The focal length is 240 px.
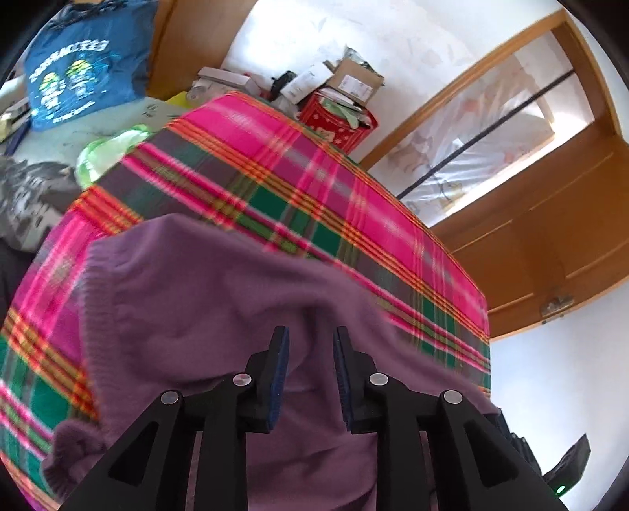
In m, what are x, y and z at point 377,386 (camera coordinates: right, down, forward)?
(0.021, 0.039, 0.073)

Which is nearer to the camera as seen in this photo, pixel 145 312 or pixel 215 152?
pixel 145 312

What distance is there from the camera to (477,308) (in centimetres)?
48.2

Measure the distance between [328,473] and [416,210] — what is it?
5.938 feet

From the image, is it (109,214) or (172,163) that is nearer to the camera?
(109,214)

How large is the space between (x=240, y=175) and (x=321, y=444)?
0.879 feet

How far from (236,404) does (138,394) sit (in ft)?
0.353

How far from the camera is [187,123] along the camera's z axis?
0.223m

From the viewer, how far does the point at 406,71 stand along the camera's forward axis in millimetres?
740

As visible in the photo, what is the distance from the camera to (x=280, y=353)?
95mm

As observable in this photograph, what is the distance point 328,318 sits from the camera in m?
0.175

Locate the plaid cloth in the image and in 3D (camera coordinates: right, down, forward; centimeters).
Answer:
(275,165), at (-4.6, -12.9, 27.6)

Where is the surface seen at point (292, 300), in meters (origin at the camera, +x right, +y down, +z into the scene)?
(-0.015, 0.022, 0.171)

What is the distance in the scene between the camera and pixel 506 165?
1122 mm

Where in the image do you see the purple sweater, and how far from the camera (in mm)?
(220,299), 161 mm

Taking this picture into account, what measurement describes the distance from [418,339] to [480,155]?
1.511m

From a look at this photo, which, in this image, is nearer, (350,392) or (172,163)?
(350,392)

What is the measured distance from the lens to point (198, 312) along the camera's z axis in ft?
0.502

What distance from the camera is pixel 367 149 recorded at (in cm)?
113.2
